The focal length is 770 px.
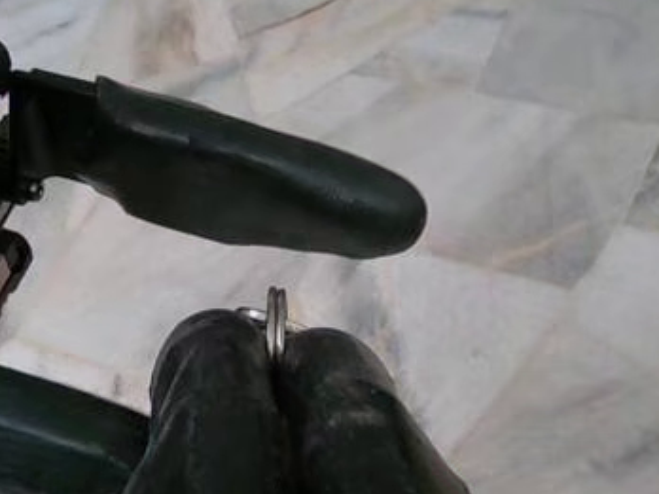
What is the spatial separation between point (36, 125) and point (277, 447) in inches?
4.46

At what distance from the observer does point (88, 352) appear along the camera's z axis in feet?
3.426

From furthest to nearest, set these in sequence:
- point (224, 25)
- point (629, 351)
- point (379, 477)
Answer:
point (224, 25)
point (629, 351)
point (379, 477)

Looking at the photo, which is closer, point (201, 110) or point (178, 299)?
point (201, 110)

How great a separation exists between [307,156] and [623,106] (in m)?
1.123

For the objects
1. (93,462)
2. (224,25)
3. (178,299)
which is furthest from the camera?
(224,25)

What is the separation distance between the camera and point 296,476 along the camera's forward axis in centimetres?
6.6

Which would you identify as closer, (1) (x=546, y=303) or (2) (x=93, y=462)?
(2) (x=93, y=462)

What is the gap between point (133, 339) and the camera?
3.436 ft

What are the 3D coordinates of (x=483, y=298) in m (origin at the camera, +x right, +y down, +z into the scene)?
(0.198, 0.069, 1.019)

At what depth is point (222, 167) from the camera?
15.2 centimetres

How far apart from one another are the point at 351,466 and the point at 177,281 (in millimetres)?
1061

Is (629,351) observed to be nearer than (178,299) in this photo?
Yes

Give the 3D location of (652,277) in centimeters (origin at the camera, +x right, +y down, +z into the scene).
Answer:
(40.6, 4.1, 101.4)

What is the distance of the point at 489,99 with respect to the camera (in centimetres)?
122.4

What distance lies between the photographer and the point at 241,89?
1330mm

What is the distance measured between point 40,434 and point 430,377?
883 millimetres

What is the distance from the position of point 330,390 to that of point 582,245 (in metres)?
1.031

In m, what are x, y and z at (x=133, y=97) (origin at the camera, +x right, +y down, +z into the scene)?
(-0.040, -0.030, 0.154)

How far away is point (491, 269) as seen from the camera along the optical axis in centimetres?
104.4

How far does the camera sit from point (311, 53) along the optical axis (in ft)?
4.449

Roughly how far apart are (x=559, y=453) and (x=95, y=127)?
0.849m

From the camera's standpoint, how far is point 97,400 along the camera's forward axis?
0.376 ft
